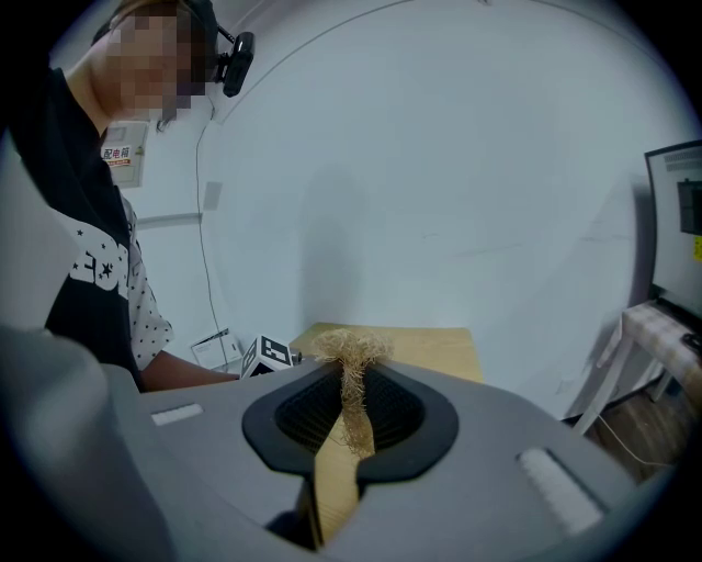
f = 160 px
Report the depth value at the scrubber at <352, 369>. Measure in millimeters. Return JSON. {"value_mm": 101}
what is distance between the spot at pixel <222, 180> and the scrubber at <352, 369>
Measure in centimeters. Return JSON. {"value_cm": 128.4}
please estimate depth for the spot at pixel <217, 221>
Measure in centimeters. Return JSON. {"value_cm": 90.9}
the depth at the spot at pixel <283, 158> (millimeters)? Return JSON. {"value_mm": 579}
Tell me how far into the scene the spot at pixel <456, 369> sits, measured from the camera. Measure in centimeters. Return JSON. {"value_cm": 32.3}
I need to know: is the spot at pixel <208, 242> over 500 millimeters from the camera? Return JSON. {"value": true}
